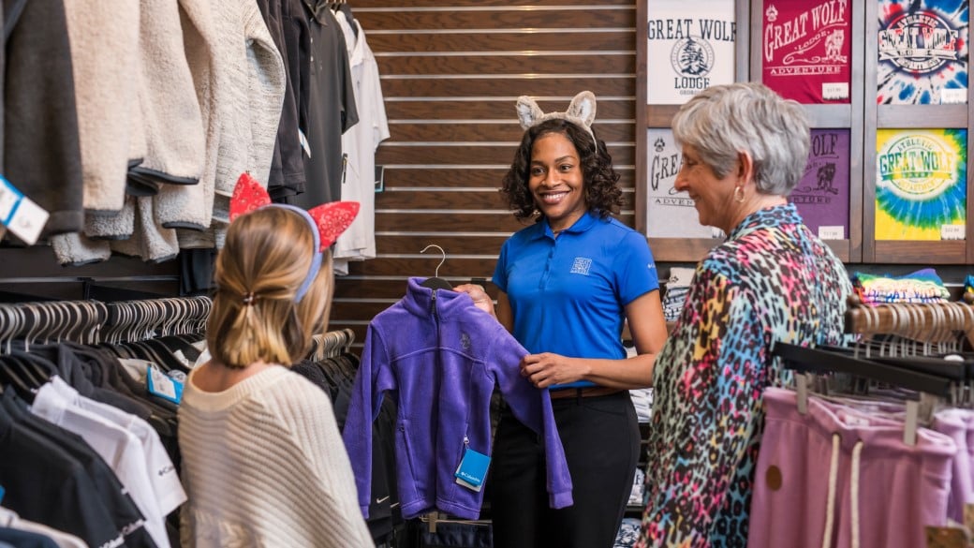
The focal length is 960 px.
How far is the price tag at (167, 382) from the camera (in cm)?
241.4
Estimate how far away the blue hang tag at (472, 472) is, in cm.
285.9
